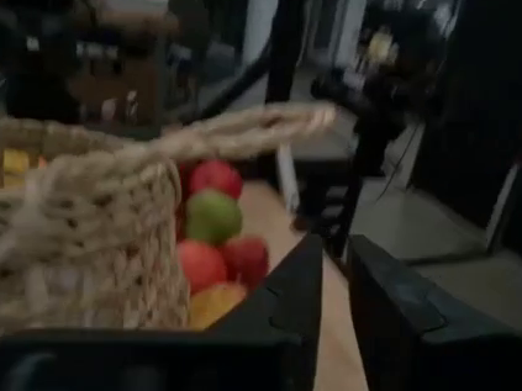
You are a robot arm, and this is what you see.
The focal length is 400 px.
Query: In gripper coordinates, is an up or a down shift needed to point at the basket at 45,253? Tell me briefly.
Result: Move the gripper down.
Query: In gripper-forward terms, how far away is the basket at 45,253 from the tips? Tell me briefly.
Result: Looks like 44 millimetres.
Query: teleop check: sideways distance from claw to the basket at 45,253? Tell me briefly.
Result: 115 millimetres to the left, more or less.
